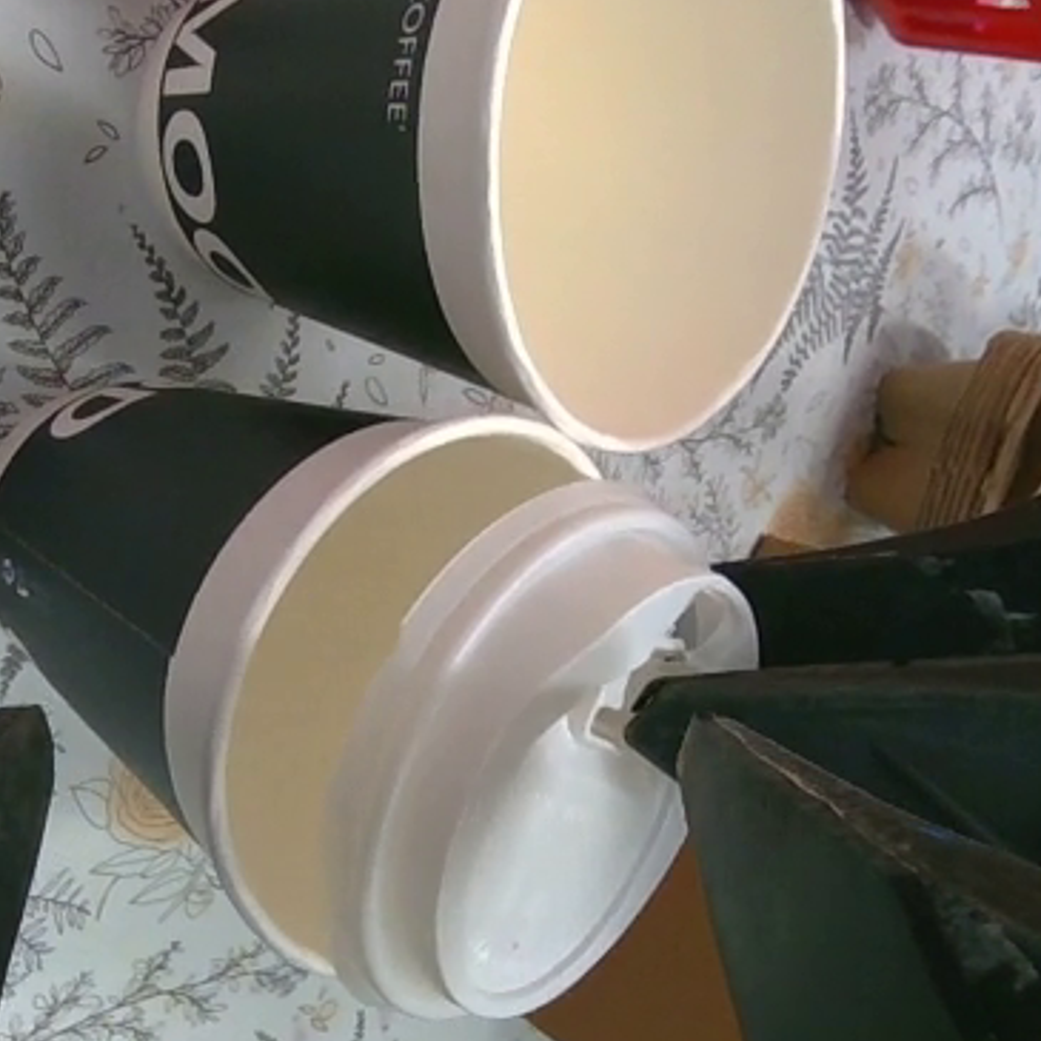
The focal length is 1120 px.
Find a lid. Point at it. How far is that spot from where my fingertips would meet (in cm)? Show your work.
Where the fingertips would meet: pixel (366, 739), depth ≈ 14.9 cm
Lid: pixel (503, 837), depth ≈ 16.0 cm
Forward = object depth − fingertip depth = 16.0 − 14.9 = 1.1 cm
Right of the fingertips ≈ 1.9 cm
Down from the fingertips ≈ 1.5 cm
Distance = √(forward² + right² + down²) = √(1.1² + 1.9² + 1.5²) = 2.7 cm
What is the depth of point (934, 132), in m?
0.432
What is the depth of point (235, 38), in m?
0.192
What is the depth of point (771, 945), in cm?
11.7
